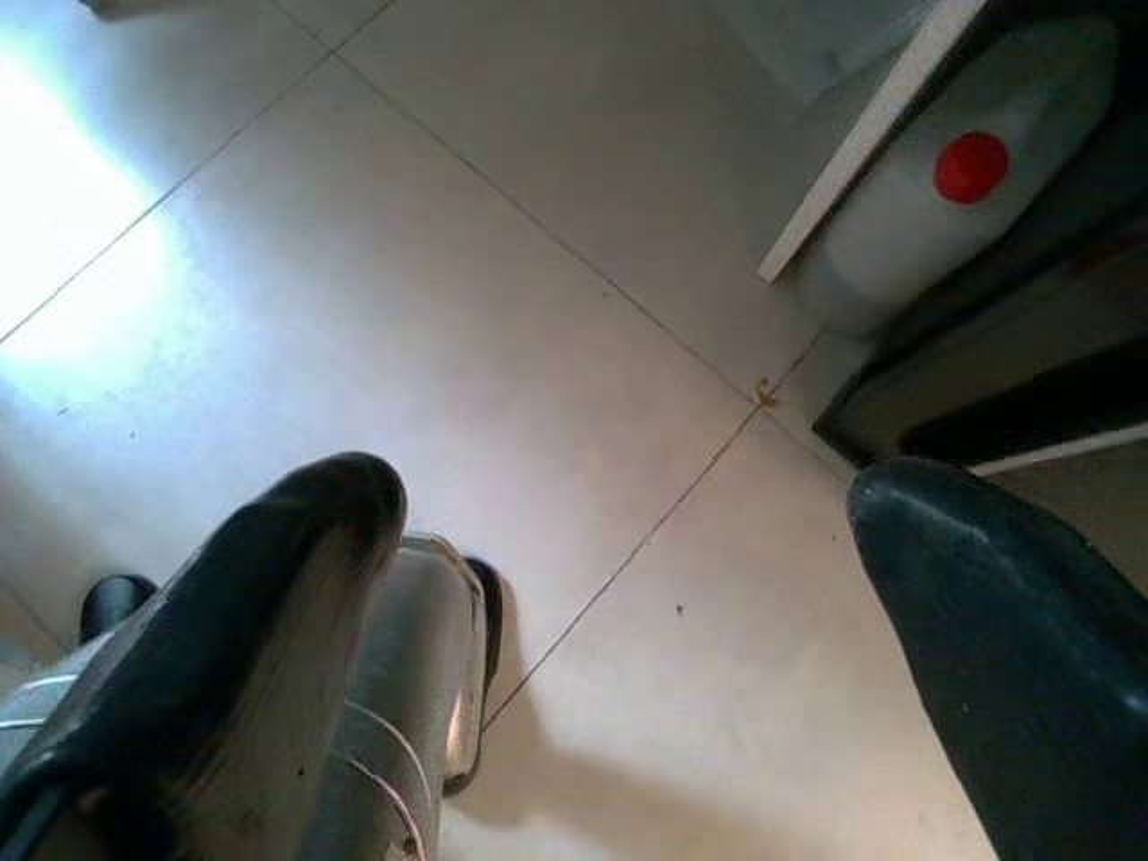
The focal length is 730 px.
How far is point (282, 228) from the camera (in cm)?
70.8
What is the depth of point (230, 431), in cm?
66.4
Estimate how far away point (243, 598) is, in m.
0.063
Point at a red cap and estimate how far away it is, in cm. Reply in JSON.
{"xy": [969, 165], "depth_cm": 49.0}
